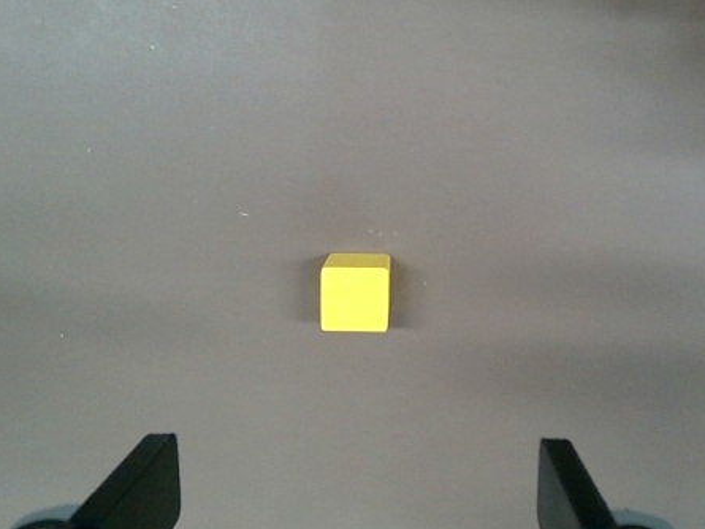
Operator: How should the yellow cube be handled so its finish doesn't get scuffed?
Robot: Hold it gently by two opposite sides and avoid dragging it.
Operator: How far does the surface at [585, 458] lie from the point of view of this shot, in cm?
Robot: 52.1 centimeters.
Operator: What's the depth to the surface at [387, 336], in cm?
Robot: 51.1 centimeters.
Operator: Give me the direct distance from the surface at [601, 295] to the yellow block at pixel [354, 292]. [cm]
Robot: 20.4 centimeters.
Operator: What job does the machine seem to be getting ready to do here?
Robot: Picking up a block
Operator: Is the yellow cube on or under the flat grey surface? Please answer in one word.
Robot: On
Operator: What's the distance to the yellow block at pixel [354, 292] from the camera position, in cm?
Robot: 45.1 centimeters.
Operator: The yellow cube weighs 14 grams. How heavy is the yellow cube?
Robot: 14 grams
